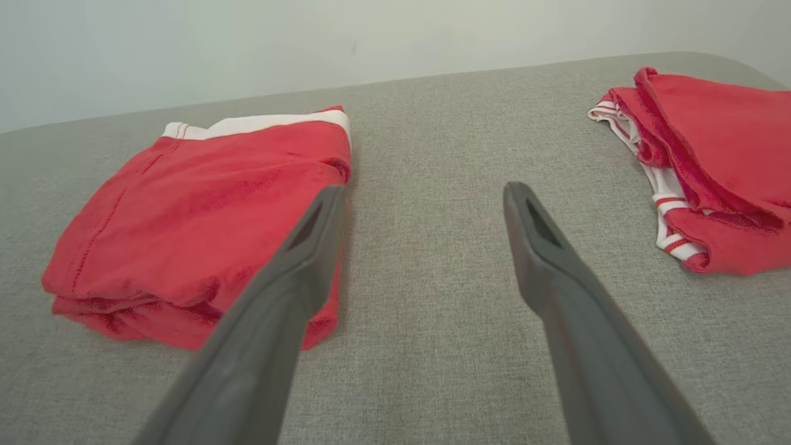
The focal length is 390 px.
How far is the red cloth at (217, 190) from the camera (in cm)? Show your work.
True size ≈ 16.9 cm
Edges: (93, 329), (285, 115)
Size in the image = √((285 - 93)² + (329 - 115)²) = 288 px
Distance = focal length · true size / size in the image = 390 · 16.9 / 288 = 22.9 cm
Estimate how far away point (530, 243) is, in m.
0.088
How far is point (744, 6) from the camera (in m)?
0.596
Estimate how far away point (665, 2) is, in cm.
59.4
